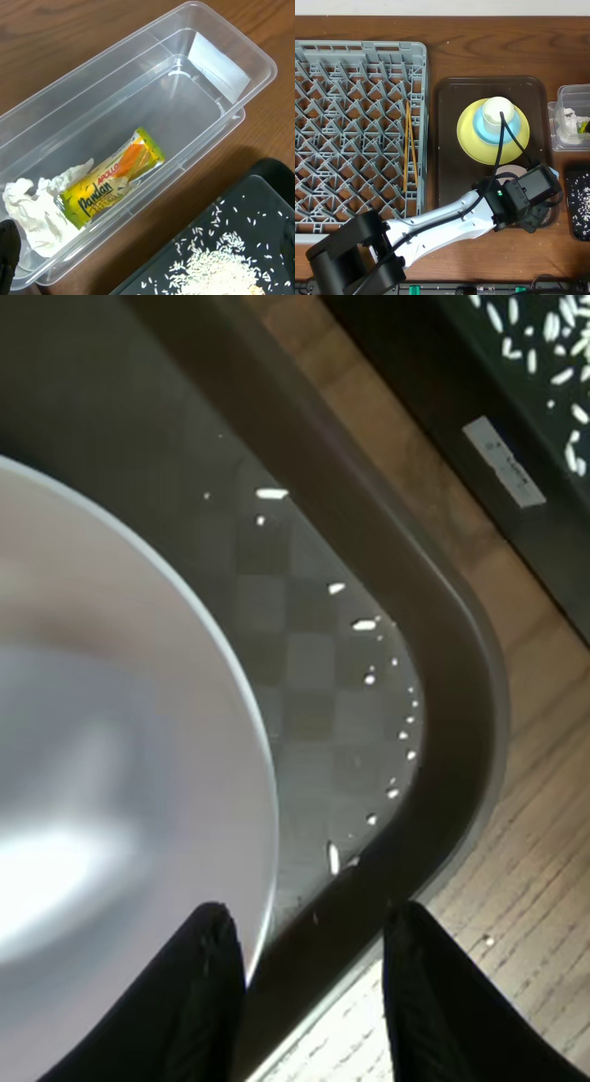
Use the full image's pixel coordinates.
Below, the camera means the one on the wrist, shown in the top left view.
- fingers to the black tray at <279, 197> forward along the gripper's pointing direction: 0.195 metres
- the black tray at <279, 197> left-right relation to gripper: right
